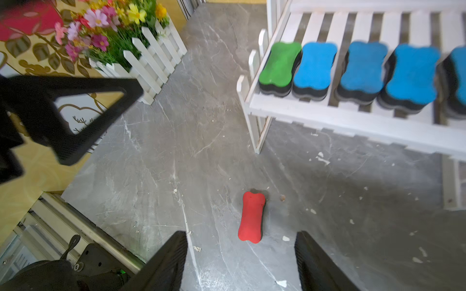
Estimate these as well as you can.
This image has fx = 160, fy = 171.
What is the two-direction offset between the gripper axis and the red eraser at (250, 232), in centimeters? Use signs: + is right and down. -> [1.8, 13.7]
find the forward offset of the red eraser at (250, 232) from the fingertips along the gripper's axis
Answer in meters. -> 0.109
